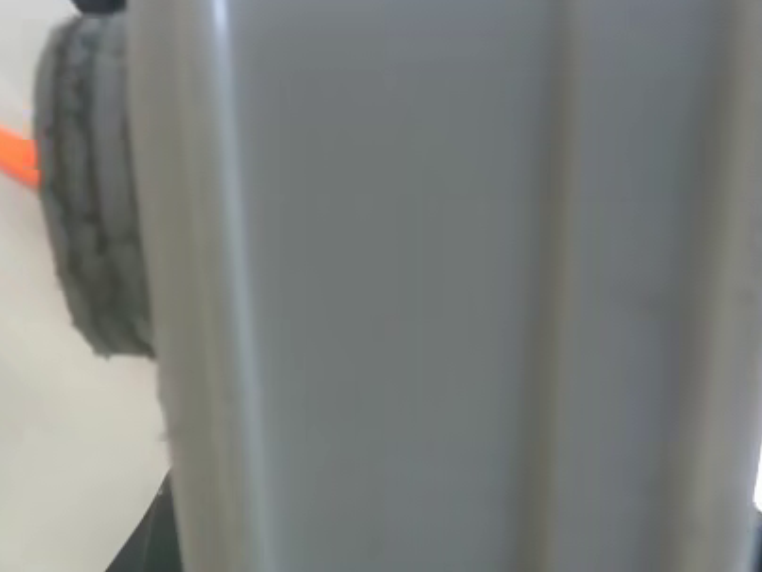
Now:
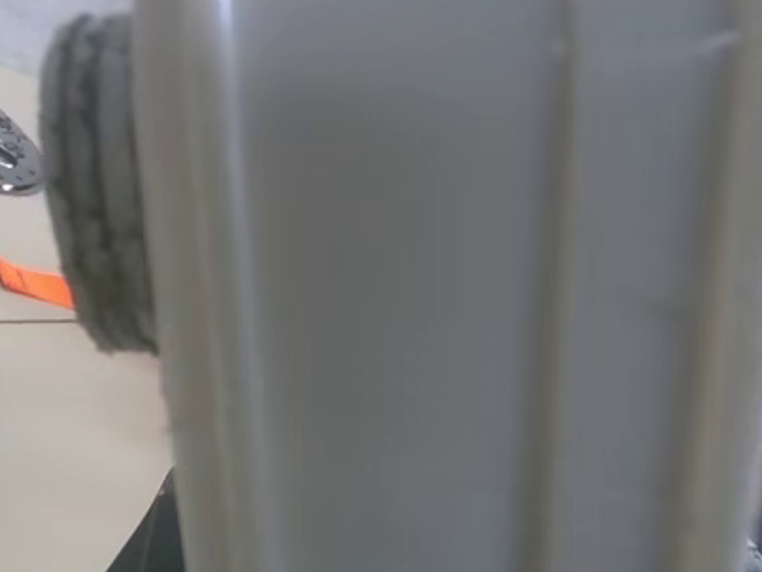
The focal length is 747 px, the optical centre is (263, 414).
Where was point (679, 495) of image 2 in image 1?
moved
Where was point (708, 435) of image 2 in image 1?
moved
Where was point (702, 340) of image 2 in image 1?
moved
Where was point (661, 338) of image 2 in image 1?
moved
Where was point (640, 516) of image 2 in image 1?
moved
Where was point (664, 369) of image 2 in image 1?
moved
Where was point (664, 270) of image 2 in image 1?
moved
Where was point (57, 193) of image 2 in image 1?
on the gripper
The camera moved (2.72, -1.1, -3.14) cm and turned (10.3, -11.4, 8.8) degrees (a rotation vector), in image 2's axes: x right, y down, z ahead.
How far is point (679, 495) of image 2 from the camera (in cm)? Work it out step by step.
Same point in image 1: it moved, so can't triangulate
Estimated depth ~ 5.2 cm
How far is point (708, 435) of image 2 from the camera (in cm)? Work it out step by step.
Same point in image 1: it moved, so can't triangulate
Estimated depth ~ 5.0 cm
